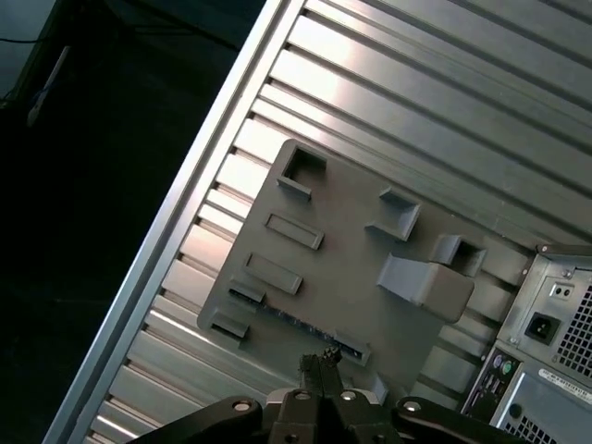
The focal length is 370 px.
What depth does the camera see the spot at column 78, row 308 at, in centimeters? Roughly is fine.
117 cm
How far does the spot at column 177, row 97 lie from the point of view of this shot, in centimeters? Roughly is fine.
118 cm
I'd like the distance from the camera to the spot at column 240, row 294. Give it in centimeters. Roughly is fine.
34 cm
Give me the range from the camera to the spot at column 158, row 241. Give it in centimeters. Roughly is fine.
37 cm
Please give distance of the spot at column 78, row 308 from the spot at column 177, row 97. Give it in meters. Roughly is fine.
0.75 m
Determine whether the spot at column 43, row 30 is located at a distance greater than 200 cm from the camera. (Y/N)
N
